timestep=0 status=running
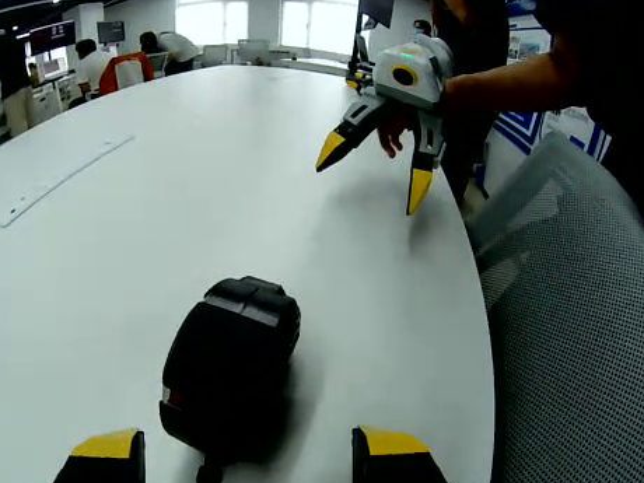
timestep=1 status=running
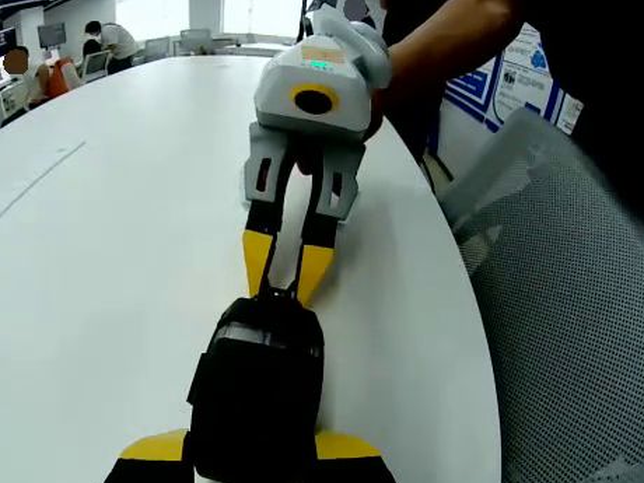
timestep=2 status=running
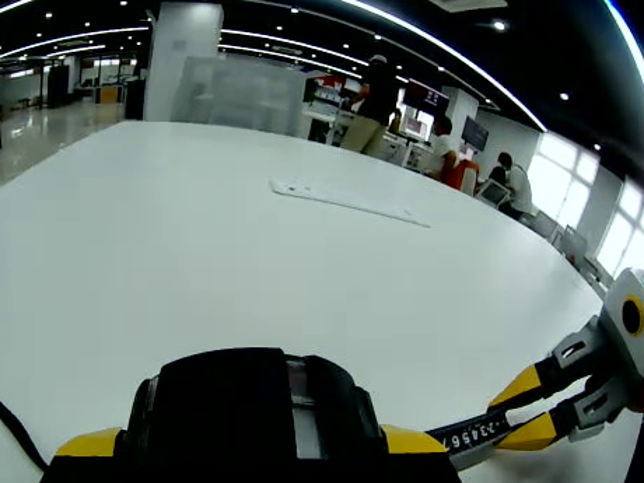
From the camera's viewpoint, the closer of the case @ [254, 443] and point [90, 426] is the case @ [254, 443].
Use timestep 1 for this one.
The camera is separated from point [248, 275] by 206 millimetres.
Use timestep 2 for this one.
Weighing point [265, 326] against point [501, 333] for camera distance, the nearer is point [265, 326].
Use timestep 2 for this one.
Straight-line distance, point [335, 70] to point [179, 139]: 6319 millimetres.
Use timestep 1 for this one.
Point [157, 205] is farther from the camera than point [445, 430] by 113 millimetres.
